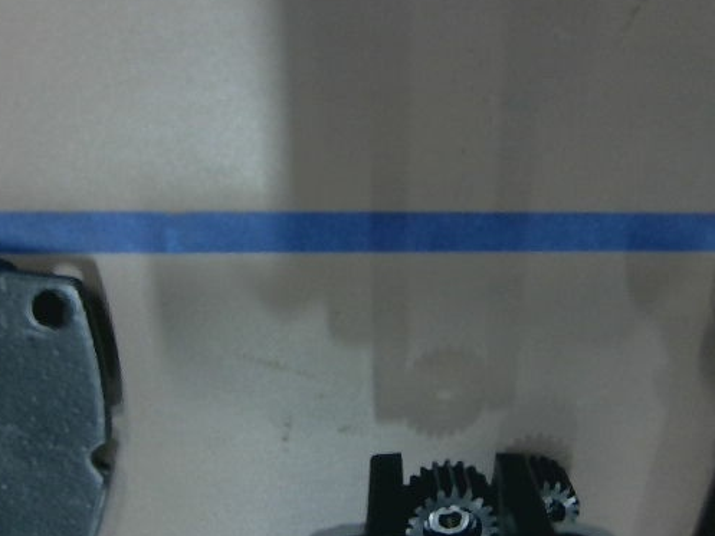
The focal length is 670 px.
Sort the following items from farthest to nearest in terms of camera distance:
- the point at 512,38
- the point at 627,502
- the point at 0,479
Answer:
the point at 627,502 → the point at 0,479 → the point at 512,38

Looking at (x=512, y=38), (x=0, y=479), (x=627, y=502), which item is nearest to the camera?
(x=512, y=38)

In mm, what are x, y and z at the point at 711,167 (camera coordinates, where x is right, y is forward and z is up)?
(81, 148, 23)

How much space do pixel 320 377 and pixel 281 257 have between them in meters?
0.032

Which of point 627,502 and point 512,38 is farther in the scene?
point 627,502

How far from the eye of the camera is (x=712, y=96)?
14.2 cm

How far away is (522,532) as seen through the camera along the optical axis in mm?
122

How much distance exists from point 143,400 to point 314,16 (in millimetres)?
97

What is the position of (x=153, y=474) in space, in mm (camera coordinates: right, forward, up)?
(-51, 171, -52)

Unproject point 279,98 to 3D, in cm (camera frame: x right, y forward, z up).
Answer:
(-1.6, 13.8, 3.5)

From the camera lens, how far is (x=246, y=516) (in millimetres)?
178

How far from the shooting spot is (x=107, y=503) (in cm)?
17.4

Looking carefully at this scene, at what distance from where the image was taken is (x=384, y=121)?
0.141 meters

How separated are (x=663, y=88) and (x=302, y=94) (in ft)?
0.256

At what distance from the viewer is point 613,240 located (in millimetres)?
154

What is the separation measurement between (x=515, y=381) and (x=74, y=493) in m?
0.108

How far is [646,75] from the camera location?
0.458 feet

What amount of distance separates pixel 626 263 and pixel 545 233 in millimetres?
22

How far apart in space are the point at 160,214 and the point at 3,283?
3.3 cm

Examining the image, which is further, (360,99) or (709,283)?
(709,283)

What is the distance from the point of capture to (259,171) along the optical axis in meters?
0.143

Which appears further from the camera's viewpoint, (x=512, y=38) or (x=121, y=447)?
(x=121, y=447)

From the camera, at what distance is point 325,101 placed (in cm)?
13.8
